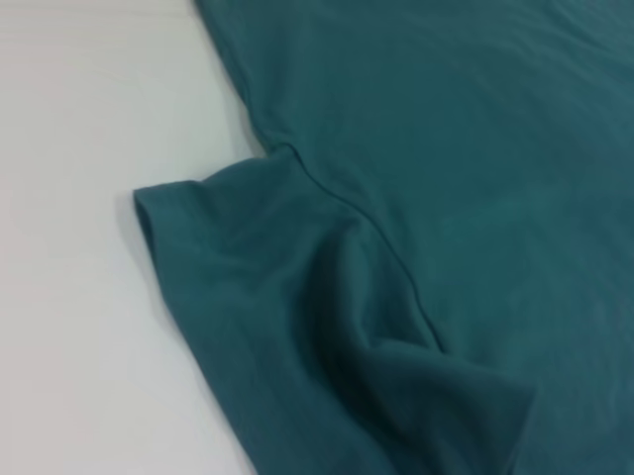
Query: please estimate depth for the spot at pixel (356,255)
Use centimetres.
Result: Roughly 27.9 cm.
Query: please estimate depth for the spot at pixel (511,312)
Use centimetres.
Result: Roughly 29.2 cm.
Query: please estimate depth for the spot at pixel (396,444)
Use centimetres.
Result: Roughly 23.4 cm.
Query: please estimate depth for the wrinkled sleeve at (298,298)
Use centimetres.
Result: Roughly 25.9 cm.
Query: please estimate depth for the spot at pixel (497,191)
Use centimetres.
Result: Roughly 35.0 cm.
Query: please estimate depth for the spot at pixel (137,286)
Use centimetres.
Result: Roughly 24.0 cm.
